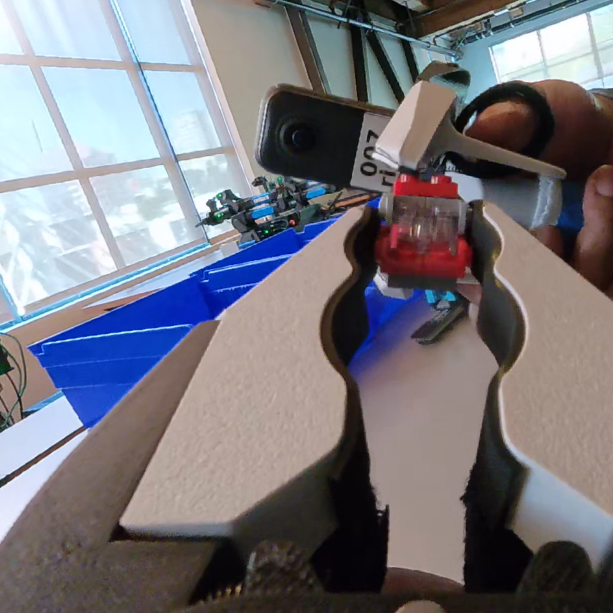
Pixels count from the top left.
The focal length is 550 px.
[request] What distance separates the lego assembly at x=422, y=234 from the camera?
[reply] about 12.4 cm
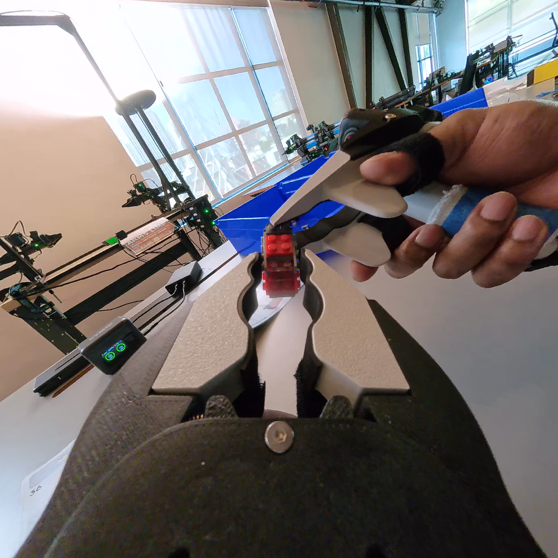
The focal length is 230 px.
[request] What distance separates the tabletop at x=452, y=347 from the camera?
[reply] about 18.7 cm
